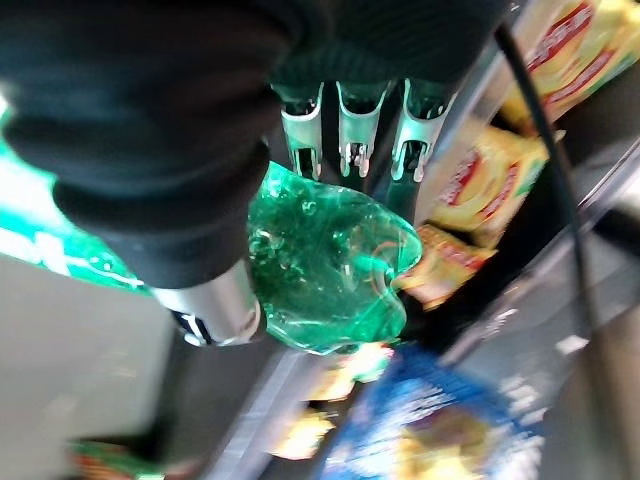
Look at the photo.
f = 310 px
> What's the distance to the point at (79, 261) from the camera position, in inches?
The point at (79, 261) lies at roughly 5.0 in from the camera.
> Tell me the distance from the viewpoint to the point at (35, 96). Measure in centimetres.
The point at (35, 96) lies at roughly 4.2 cm from the camera.
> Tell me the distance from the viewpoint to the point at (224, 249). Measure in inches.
Looking through the camera, the point at (224, 249) is about 2.8 in away.
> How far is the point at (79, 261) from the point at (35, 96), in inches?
The point at (79, 261) and the point at (35, 96) are 4.1 in apart.
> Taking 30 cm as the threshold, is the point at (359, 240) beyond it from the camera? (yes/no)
no
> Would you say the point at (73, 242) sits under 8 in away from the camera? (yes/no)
yes
